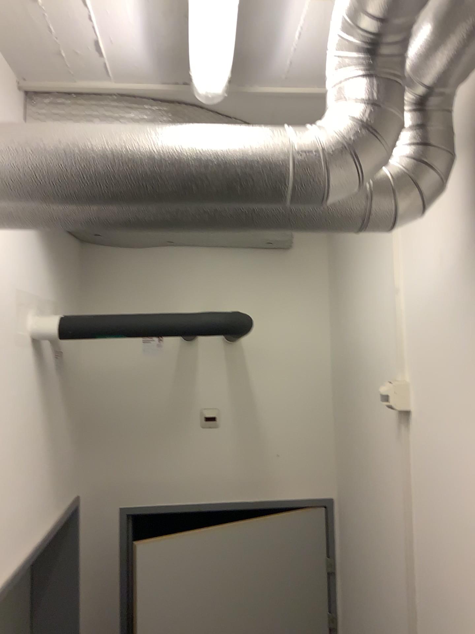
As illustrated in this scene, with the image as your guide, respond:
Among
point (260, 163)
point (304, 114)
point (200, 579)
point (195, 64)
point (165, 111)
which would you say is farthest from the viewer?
point (200, 579)

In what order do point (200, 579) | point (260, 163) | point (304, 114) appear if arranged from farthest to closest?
point (200, 579) → point (304, 114) → point (260, 163)

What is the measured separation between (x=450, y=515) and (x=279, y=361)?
128cm

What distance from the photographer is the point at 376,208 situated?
3.67ft

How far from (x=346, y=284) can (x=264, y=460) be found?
3.03 ft

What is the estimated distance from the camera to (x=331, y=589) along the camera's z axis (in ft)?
8.05

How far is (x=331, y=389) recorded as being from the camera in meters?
2.49

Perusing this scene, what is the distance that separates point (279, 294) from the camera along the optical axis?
2.58 meters

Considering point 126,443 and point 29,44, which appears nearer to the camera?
point 29,44

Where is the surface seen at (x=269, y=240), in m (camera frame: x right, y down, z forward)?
(0.16, -0.34, 2.57)

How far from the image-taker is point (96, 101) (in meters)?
1.71

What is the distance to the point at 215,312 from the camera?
92.9 inches

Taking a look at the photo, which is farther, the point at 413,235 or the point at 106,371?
the point at 106,371

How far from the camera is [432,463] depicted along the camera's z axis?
1.43 m

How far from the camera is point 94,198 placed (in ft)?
3.21

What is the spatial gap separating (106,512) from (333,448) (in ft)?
3.57

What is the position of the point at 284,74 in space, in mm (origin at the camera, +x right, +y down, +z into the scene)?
(148, -724, 1619)

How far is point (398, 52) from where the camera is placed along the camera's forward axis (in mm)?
938

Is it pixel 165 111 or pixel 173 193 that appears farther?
pixel 165 111

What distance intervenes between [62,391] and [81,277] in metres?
0.53

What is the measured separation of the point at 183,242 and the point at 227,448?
994 millimetres

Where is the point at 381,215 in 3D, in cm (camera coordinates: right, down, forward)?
(31, -20, 113)

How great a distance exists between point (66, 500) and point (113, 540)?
0.34m
